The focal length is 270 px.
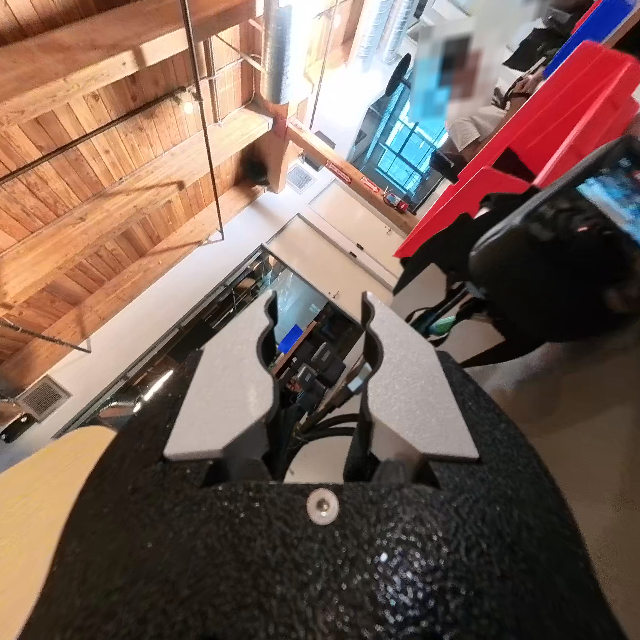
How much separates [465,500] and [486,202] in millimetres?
196

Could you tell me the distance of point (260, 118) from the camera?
3.614 metres

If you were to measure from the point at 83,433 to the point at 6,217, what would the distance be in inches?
118.43

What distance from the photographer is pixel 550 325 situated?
0.084 metres

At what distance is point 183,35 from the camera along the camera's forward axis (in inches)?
82.62

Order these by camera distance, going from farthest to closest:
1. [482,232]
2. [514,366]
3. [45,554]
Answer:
[45,554], [514,366], [482,232]

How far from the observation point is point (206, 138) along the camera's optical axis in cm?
269.0

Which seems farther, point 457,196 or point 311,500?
point 457,196

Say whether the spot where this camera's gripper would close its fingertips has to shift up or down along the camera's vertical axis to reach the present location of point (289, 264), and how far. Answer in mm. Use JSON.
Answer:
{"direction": "up", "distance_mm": 912}

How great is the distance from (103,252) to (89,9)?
2.243m

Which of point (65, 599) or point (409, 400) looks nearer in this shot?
point (65, 599)

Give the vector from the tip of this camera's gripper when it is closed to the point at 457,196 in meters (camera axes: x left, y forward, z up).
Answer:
(-0.168, 0.175, 0.135)

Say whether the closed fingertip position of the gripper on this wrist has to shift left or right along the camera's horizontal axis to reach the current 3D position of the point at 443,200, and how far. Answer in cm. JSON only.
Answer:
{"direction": "right", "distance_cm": 26.5}

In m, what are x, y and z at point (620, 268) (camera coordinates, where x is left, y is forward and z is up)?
(-0.078, 0.070, 0.013)

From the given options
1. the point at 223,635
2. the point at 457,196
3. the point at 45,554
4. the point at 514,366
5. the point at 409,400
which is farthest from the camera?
the point at 45,554

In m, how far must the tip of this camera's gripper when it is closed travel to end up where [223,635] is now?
0.130

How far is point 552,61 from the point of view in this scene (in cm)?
124.7

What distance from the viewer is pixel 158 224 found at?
3.765 metres

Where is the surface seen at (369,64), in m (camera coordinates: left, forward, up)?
(-0.793, 4.304, 4.095)

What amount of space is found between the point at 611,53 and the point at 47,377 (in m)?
4.838

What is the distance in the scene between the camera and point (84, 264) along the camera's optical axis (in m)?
3.217

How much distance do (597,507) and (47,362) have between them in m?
4.746

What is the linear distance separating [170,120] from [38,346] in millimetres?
3124

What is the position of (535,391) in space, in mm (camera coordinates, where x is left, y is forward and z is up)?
(-139, 173, -46)

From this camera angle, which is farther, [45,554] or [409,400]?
[45,554]

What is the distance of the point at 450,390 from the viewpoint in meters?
0.078

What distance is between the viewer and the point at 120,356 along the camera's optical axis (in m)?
3.582
